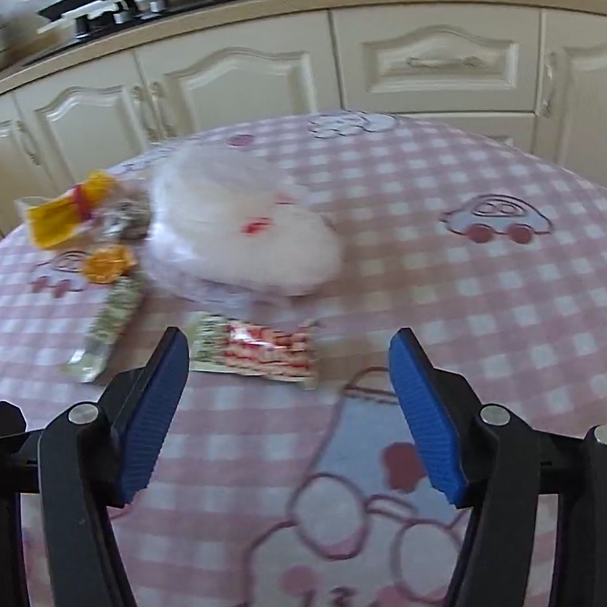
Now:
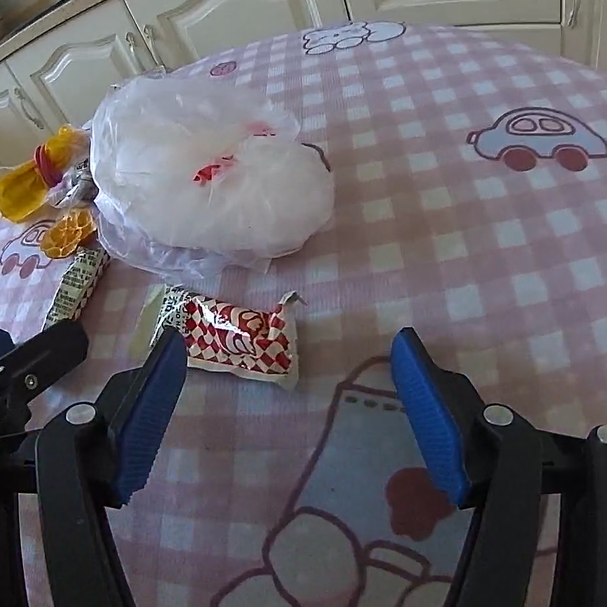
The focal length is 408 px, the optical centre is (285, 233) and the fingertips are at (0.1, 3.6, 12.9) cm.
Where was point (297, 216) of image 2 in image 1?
[316, 265]
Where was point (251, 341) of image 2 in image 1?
[281, 352]
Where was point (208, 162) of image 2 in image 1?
[248, 220]
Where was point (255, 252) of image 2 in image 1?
[283, 290]
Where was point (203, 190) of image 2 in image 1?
[248, 240]
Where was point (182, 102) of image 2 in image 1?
[222, 168]
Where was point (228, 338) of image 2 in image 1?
[260, 351]
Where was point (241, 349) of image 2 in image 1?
[272, 358]
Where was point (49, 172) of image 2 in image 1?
[84, 209]
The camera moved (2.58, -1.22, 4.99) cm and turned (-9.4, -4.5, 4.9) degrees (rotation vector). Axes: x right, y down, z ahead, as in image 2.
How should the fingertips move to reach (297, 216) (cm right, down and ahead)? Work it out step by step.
In image 1: (316, 265)
Lens distortion: small
With the camera's turn undone = (316, 265) rotated by (9.4, 4.5, -4.9) degrees = (348, 194)
Shift in x = 348 − 297 = 51 px
Pixels from centre = 348 − 285 = 63 px
Depth = (focal length × move right − pixels from centre × move ahead) / shift = (408 × 2.58 − 63 × 4.99) / 51 = (1052.64 − 314.37) / 51 = 738.27 / 51 = 14.5 cm
Right of the camera = (x − centre x) × depth / focal length = (297 − 285) × 14.5 / 408 = 0.4 cm
Down from the camera = (y − centre y) × depth / focal length = (216 − 233) × 14.5 / 408 = -0.6 cm
From the fingertips = (right, down, depth) − fingertips = (0.4, -0.6, 14.5) − (0.1, 3.6, 12.9) = (0.3, -4.2, 1.6) cm
Is that point where the fingertips would close? no
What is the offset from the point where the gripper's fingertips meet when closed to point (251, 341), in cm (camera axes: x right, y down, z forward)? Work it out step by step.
In image 1: (281, 352)
Lens distortion: small
With the camera's turn undone = (281, 352) rotated by (9.4, 4.5, -4.9) degrees = (320, 281)
Shift in x = 320 − 251 = 69 px
Pixels from centre = 320 − 285 = 35 px
Depth = (focal length × move right − pixels from centre × move ahead) / shift = (408 × 2.58 − 35 × 4.99) / 69 = (1052.64 − 174.65) / 69 = 877.99 / 69 = 12.7 cm
Right of the camera = (x − centre x) × depth / focal length = (251 − 285) × 12.7 / 408 = -1.1 cm
Down from the camera = (y − centre y) × depth / focal length = (341 − 233) × 12.7 / 408 = 3.4 cm
From the fingertips = (right, down, depth) − fingertips = (-1.1, 3.4, 12.7) − (0.1, 3.6, 12.9) = (-1.2, -0.2, -0.2) cm
Is that point where the fingertips would close? yes
